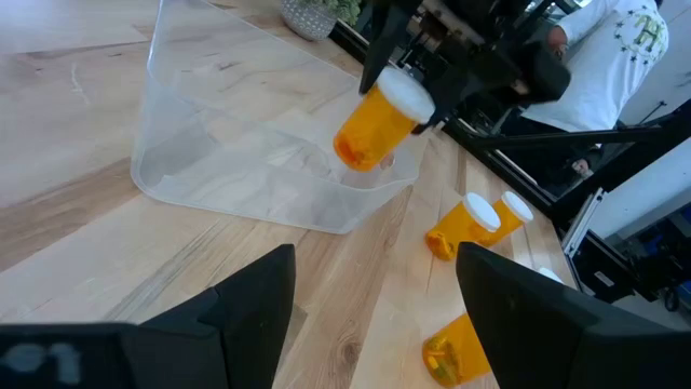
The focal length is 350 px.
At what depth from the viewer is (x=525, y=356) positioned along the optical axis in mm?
72

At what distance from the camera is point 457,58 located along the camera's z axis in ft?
0.854

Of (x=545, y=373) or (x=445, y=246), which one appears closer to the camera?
(x=545, y=373)

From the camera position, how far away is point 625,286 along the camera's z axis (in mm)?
740

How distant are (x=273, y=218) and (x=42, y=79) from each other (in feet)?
0.587

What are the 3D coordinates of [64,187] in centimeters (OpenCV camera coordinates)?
(-15.8, -0.6, 19.2)

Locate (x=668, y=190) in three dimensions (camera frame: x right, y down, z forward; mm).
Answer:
(2123, -46, 2290)

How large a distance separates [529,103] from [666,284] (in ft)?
2.408

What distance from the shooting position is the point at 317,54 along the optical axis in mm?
580

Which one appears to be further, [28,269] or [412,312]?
[412,312]

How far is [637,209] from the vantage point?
7.925 ft

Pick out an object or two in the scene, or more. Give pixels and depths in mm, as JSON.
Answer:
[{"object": "pill bottle", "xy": [380, 122], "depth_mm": 232}, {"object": "basket", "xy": [231, 162], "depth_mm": 211}]

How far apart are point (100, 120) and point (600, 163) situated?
2.592 feet

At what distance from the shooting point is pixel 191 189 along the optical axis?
8.79 inches

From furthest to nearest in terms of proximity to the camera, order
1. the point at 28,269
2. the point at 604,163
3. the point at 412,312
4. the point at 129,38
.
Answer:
the point at 604,163, the point at 129,38, the point at 412,312, the point at 28,269

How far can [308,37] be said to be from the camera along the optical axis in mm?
583

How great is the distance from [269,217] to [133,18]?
25.4 centimetres

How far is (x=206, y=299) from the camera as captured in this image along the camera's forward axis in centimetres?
7.0
